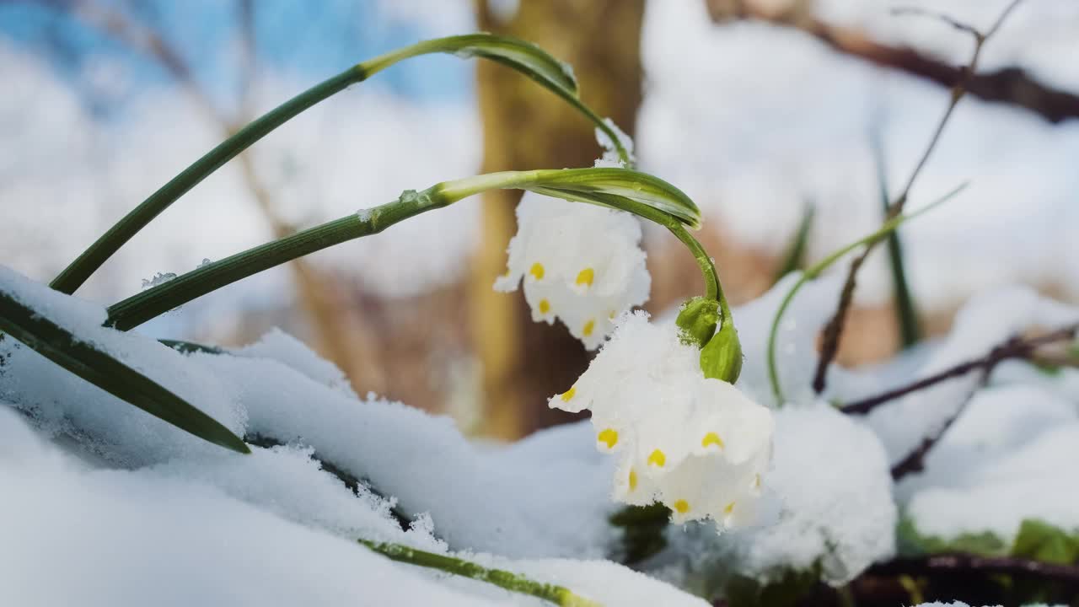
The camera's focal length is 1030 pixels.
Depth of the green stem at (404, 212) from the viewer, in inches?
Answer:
4.8 in.
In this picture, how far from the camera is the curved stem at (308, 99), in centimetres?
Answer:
13.6 cm.
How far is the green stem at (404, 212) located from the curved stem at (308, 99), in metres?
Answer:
0.026 m.
